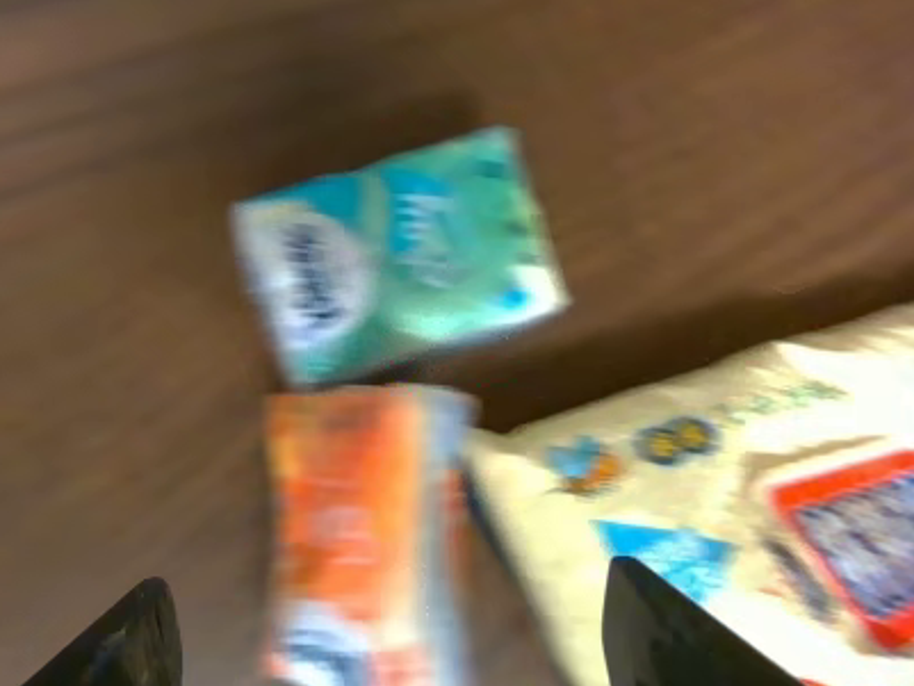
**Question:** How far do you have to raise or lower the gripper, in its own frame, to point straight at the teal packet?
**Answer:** up by 2.0 cm

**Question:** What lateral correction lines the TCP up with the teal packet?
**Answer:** right by 0.4 cm

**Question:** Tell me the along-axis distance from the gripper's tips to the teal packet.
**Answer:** 11.0 cm

